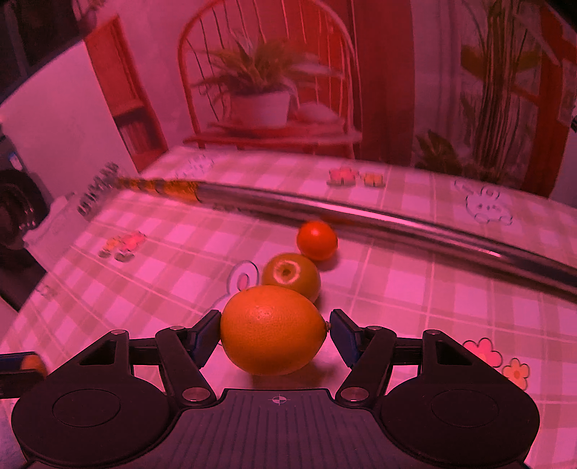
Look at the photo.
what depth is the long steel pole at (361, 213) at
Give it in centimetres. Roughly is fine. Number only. 26
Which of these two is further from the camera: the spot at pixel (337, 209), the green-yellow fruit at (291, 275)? spot at pixel (337, 209)
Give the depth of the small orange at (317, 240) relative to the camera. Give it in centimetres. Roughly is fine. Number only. 24
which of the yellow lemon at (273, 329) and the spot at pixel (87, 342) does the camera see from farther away spot at pixel (87, 342)
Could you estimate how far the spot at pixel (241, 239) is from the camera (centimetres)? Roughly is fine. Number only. 30
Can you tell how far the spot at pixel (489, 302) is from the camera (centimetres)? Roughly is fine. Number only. 19
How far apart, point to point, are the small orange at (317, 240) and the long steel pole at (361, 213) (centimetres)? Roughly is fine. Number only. 6
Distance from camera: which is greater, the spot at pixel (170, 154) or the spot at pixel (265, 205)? spot at pixel (170, 154)
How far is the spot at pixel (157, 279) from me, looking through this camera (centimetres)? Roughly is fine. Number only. 28
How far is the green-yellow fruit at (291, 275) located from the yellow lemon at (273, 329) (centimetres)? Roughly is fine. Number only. 8
